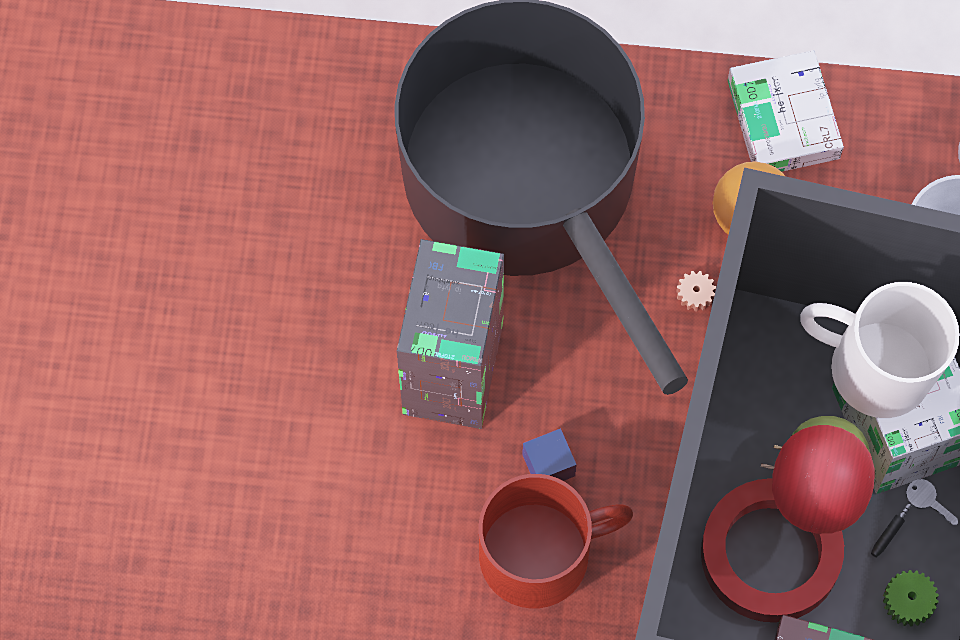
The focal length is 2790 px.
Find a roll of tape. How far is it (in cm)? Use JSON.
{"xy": [750, 596], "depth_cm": 217.9}
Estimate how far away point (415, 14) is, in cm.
311.6
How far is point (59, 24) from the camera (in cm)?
237.8
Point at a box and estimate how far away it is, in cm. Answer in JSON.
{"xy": [451, 333], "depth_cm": 211.3}
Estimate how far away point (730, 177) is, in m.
2.270
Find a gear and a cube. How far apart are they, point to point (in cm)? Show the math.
Gear: at (914, 590), depth ≈ 218.7 cm
Cube: at (550, 456), depth ≈ 221.2 cm
Gap across the image ≈ 30.3 cm
Depth gap = 221.2 - 218.7 = 2.5 cm
Distance = sqrt(gap across the image^2 + depth gap^2) = sqrt(30.3^2 + 2.5^2) = 30.4 cm
